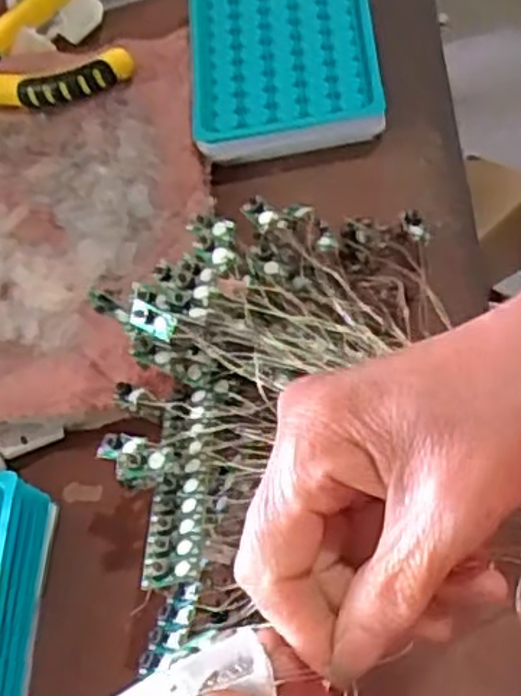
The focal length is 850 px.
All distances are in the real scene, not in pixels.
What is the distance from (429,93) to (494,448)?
29.3cm

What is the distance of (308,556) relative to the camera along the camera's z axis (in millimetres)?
215

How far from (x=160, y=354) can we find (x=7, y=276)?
5.15 inches

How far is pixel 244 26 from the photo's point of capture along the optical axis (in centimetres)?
49.1

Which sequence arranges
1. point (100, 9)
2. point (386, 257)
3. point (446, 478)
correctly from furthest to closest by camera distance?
point (100, 9)
point (386, 257)
point (446, 478)

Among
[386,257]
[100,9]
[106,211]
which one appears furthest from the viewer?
[100,9]

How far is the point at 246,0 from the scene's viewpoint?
50.1cm

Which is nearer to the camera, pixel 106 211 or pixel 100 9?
pixel 106 211

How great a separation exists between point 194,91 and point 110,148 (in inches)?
2.04

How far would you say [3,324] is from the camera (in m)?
0.430

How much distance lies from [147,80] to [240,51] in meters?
0.054

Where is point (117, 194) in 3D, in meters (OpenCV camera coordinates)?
(-0.068, -0.072, 0.454)

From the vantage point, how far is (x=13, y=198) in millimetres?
473

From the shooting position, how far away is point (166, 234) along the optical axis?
43.8 cm

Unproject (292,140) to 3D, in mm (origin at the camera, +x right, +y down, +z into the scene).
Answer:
(18, -100, 452)

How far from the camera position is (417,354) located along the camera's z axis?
225mm

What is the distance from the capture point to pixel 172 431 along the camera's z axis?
13.68 inches

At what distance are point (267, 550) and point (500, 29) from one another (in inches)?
59.18

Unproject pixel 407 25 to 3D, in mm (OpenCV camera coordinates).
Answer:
(81, -168, 483)

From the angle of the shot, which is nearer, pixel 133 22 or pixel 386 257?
pixel 386 257

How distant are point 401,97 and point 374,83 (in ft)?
0.055

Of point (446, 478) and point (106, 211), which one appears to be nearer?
point (446, 478)

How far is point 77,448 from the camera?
39.3 cm
